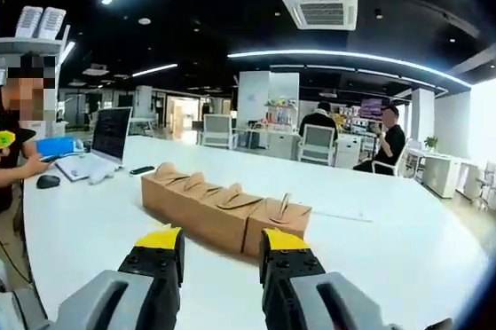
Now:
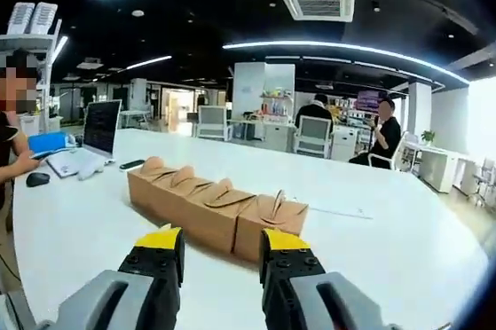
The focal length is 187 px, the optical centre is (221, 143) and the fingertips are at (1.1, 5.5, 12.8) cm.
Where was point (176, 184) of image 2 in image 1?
[188, 188]
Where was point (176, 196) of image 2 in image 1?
[189, 199]
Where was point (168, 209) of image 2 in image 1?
[181, 212]
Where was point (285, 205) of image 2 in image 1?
[290, 207]
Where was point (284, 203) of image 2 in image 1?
[290, 205]
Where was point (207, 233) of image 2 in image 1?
[218, 234]
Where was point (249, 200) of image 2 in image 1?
[257, 203]
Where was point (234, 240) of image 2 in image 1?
[244, 241]
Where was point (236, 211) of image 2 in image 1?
[246, 213]
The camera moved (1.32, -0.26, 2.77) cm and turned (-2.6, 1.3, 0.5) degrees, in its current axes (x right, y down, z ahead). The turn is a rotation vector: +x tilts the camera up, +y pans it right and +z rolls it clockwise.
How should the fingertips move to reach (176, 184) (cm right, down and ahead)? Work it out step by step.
In image 1: (188, 188)
Lens distortion: small
With the camera's turn undone = (188, 188) rotated by (2.6, -1.3, -0.5) degrees = (184, 180)
Parallax in x = 184 - 176 = 8 px, too small to triangulate
Estimated depth ≈ 35.5 cm
Right of the camera ≈ -9.0 cm
Down from the camera ≈ 8.1 cm
Offset = (right, down, depth) - fingertips = (-9.0, 8.1, 35.5) - (1.1, 5.5, 12.8) = (-10.1, 2.6, 22.7) cm
Between the fingers? no
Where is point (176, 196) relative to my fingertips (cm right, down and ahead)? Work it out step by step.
In image 1: (189, 199)
Lens distortion: small
With the camera's turn undone = (189, 199) rotated by (2.6, -1.3, -0.5) degrees = (185, 190)
Parallax in x = 185 - 176 = 9 px, too small to triangulate
Estimated depth ≈ 32.2 cm
Right of the camera ≈ -8.2 cm
Down from the camera ≈ 9.6 cm
Offset = (right, down, depth) - fingertips = (-8.2, 9.6, 32.2) - (1.1, 5.5, 12.8) = (-9.3, 4.1, 19.4) cm
Between the fingers? no
